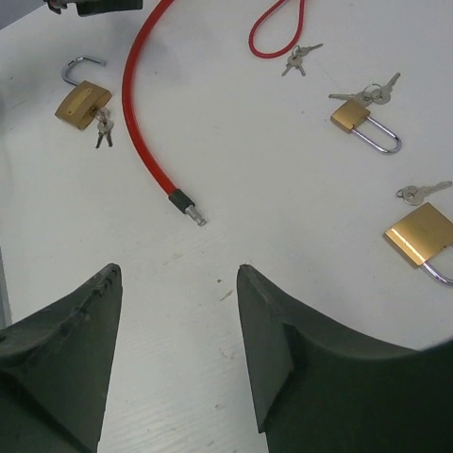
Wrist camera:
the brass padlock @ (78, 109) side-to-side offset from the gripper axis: left by 13.9 centimeters
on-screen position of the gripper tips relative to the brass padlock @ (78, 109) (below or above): below
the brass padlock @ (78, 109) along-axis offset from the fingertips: 35.2 centimeters
